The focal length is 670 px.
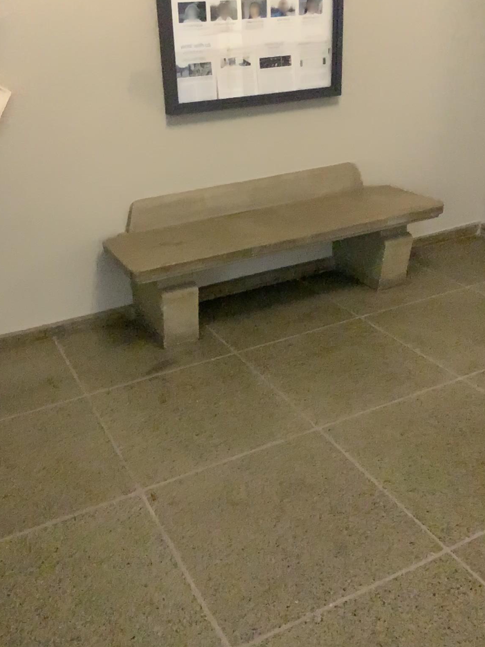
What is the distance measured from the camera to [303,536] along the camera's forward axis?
6.64 feet

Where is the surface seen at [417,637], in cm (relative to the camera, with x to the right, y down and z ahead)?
(43, 77, 171)

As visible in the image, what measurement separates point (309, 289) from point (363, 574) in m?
1.97

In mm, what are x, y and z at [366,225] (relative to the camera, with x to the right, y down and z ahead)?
(611, -478, 3292)

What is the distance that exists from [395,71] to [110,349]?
2.14m

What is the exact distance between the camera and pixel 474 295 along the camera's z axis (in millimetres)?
3484

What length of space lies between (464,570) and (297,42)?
2.54m

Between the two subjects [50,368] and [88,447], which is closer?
[88,447]

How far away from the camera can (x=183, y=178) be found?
3327 mm

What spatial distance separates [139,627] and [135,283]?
62.6 inches

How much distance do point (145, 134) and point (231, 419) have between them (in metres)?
1.44

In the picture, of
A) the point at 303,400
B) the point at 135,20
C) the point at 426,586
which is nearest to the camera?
the point at 426,586

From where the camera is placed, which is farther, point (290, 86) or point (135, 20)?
point (290, 86)

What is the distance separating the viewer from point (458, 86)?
12.6 ft

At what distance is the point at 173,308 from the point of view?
10.2 feet

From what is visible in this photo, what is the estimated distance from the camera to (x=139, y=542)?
6.65ft

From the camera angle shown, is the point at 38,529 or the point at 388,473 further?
the point at 388,473

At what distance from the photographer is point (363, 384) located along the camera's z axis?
2772mm

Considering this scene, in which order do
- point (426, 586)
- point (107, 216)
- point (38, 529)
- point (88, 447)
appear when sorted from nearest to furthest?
point (426, 586), point (38, 529), point (88, 447), point (107, 216)

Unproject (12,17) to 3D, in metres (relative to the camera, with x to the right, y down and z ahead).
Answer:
(-0.95, -1.26, 2.70)

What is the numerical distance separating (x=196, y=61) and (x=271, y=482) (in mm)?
1984

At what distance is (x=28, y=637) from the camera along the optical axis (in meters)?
1.75

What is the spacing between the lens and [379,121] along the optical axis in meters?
3.71
